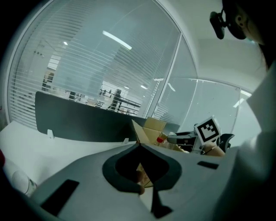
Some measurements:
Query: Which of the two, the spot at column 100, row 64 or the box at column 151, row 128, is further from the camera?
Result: box at column 151, row 128
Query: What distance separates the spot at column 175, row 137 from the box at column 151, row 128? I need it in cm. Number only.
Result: 26.9
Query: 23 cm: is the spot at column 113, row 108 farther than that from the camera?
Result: Yes.
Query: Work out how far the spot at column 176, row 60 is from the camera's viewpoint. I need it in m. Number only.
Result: 0.621
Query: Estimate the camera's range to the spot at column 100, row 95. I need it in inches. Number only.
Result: 15.0
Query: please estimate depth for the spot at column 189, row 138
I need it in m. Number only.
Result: 0.174
